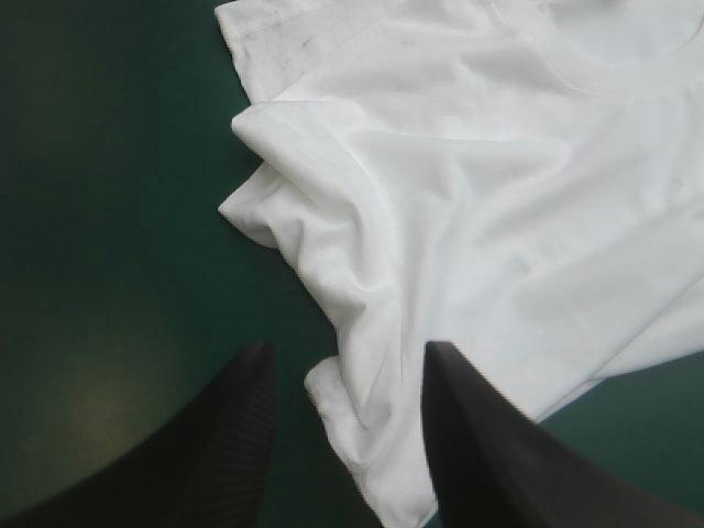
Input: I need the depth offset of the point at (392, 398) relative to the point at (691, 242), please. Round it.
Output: Around -0.05 meters
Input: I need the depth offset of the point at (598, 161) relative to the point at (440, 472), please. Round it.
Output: Around 0.23 meters
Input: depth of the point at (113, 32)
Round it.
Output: Around 0.34 meters
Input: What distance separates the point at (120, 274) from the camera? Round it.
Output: Around 0.32 meters
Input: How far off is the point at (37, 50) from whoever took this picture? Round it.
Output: Around 0.34 meters
